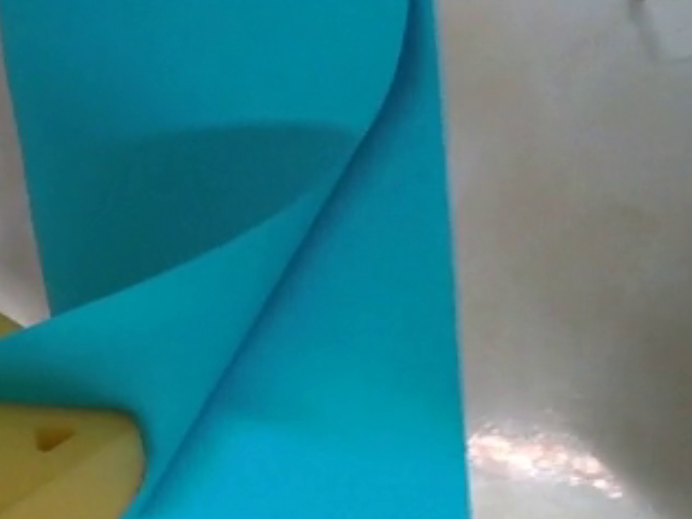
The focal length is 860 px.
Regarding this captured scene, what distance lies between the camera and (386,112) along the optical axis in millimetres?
117

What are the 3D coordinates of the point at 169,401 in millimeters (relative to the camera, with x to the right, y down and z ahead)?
(-27, 22, 128)

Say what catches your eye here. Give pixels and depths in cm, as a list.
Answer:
- sheet (211, 14): 13.4 cm

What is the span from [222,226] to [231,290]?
0.075 feet

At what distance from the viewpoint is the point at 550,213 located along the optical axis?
0.10m

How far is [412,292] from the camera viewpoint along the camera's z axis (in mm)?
119

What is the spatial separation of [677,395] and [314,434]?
0.189 feet

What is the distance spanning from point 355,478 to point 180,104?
0.219 ft

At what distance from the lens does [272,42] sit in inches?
4.99

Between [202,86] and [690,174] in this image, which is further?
[202,86]

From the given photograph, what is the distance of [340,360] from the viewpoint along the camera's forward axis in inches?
5.11

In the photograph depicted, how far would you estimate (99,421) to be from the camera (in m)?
0.12

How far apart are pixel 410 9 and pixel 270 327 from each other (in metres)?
0.05

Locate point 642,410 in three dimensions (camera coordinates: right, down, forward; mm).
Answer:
(34, 17, 101)

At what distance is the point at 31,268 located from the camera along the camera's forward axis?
184 mm

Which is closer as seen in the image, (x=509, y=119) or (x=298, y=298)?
(x=509, y=119)

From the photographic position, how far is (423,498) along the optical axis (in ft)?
0.41
